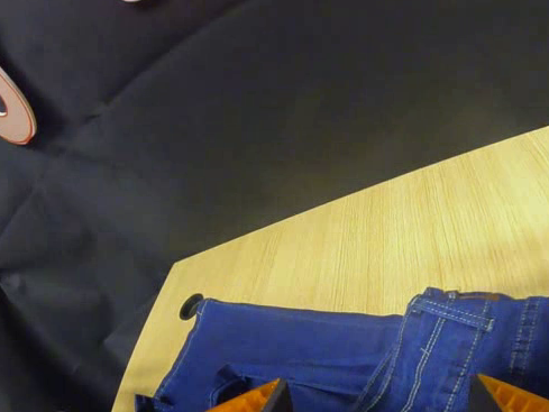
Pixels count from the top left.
Input: How far away does the jeans near (505, 347) sit from the point where this was shot? Measure in millimeters.
Output: The range from the camera to the jeans near (505, 347) is 165 mm.
Input: Which sits further from the lens, pixel (468, 381) or pixel (418, 366)?
Output: Looking at pixel (418, 366) and pixel (468, 381), the one further back is pixel (418, 366).
Input: Could you figure out which of pixel (386, 363) and pixel (356, 142) is farther away?
Output: Between pixel (386, 363) and pixel (356, 142), the object deeper in the scene is pixel (356, 142).
Input: Pixel (406, 104): more than 630 mm from the lens or not? Reply YES or NO.
Output: NO
Input: depth of pixel (209, 162)
Measure in millimeters.
Output: From where the picture was taken, pixel (209, 162) is about 475 mm away.
Input: What distance is pixel (533, 232) from the camera at? Measure in millimeters.
Output: In this image, the depth of pixel (533, 232) is roughly 261 mm.
